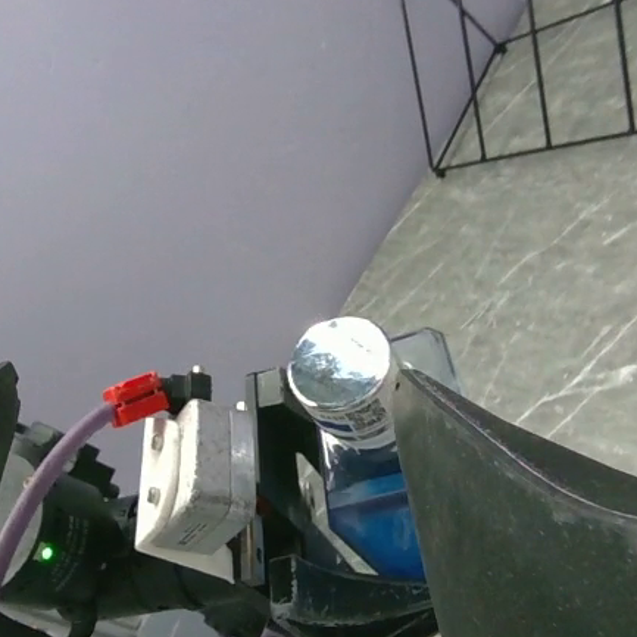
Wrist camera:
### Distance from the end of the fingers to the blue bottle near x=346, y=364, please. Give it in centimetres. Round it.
7 cm

